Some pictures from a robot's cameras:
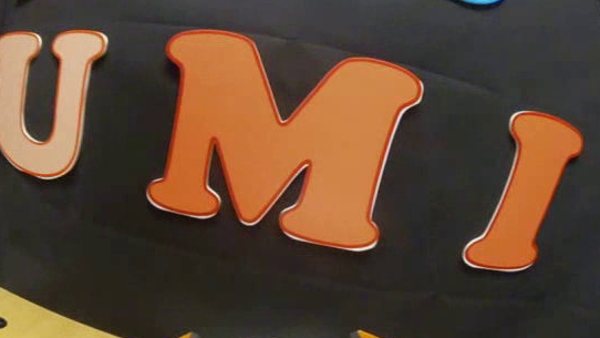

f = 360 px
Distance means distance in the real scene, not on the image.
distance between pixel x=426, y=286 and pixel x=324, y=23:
47.9 centimetres
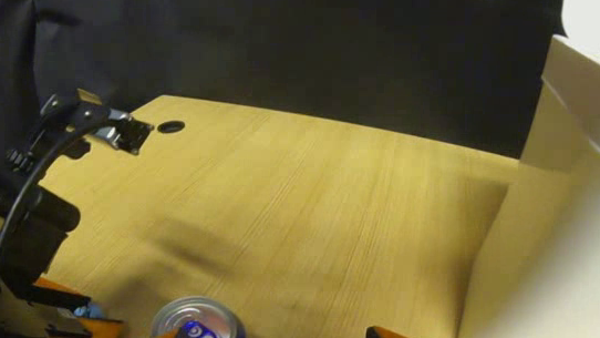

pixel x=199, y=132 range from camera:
60.1 centimetres
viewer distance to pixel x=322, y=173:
50.2 centimetres
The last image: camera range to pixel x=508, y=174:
50.4 centimetres
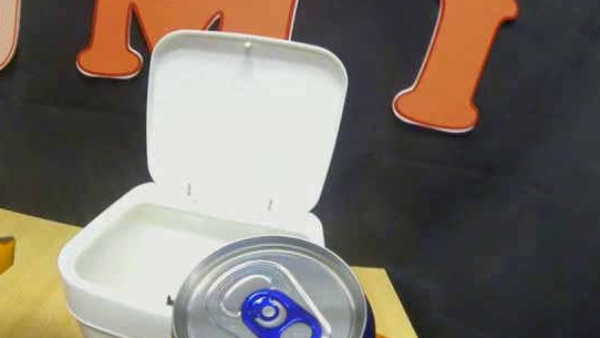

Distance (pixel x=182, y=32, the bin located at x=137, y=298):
25.5 centimetres
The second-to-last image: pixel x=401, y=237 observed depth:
39.1 centimetres
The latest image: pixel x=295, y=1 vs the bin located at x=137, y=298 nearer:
the bin located at x=137, y=298
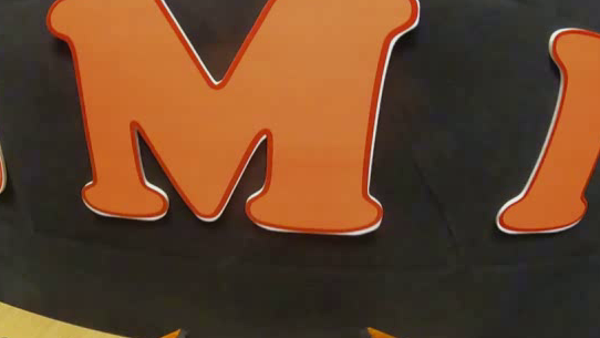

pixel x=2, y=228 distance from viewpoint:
43.5 centimetres
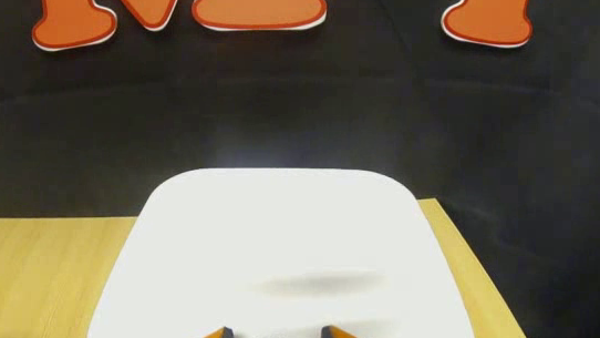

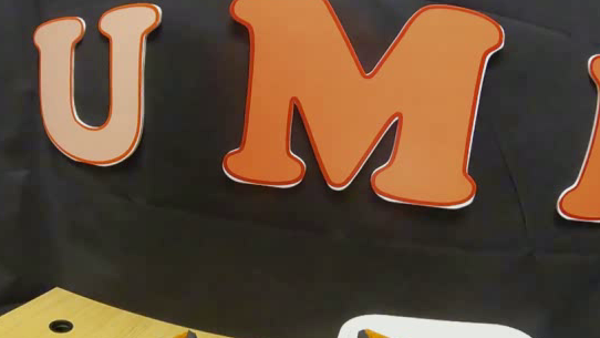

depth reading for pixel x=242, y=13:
42.0 centimetres
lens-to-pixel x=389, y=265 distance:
51.6 centimetres
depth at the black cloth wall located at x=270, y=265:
54.9 centimetres
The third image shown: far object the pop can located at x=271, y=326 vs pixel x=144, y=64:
pixel x=144, y=64
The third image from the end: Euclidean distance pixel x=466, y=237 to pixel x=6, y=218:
68.3 centimetres
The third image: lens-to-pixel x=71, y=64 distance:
46.4 centimetres
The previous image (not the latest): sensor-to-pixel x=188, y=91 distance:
43.8 centimetres
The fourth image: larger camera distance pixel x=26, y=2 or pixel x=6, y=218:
pixel x=6, y=218
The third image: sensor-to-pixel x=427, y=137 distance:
57.6 centimetres
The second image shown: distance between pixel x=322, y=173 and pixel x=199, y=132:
24.3 centimetres
